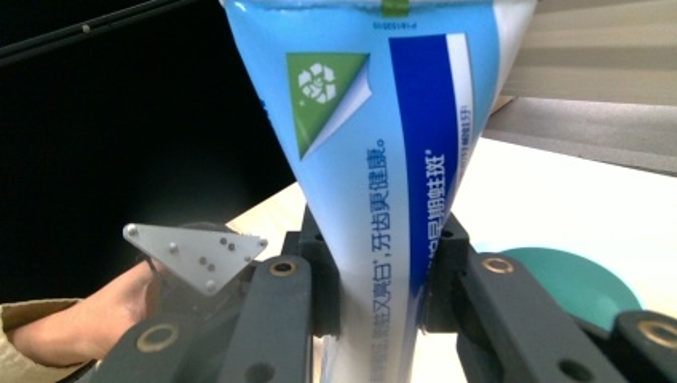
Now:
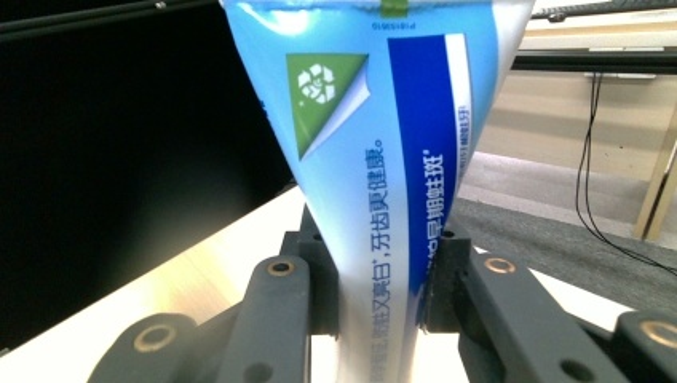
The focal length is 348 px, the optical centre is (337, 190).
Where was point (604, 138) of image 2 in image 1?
out of view
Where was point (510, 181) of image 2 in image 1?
[621, 134]
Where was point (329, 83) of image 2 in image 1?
moved
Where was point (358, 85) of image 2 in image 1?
moved
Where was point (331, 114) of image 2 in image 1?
moved
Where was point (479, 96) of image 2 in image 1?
on the gripper
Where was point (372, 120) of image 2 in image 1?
moved
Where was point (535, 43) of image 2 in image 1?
out of view
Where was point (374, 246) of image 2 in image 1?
moved
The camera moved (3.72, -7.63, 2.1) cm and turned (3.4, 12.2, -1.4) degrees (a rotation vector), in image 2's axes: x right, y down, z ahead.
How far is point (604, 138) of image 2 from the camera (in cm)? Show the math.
In image 1: out of view, so can't triangulate
Estimated depth: about 119.1 cm
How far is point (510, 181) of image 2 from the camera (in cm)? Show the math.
In image 1: (621, 134)
Lens distortion: small
With the camera's turn undone = (621, 134) rotated by (-3.4, -12.2, 1.4) degrees = (514, 166)
Shift in y = 166 - 181 = -15 px
Pixels from centre = 166 - 190 = -24 px
Depth = (focal length * move down - pixels from centre * move ahead) / shift = (348 * (-7.63) - (-24) * 2.1) / (-15) = (-2655.24 - (-50.4)) / (-15) = -2604.84 / (-15) = 173.7 cm
